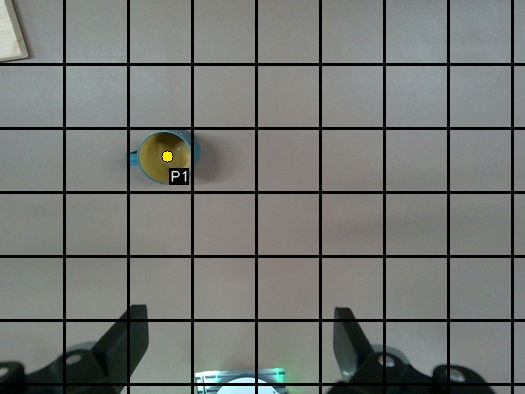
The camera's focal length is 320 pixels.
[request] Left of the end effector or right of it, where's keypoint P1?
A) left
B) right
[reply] A) left
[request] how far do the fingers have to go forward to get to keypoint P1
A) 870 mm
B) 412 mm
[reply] B) 412 mm
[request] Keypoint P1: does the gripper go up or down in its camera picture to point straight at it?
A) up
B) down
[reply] A) up
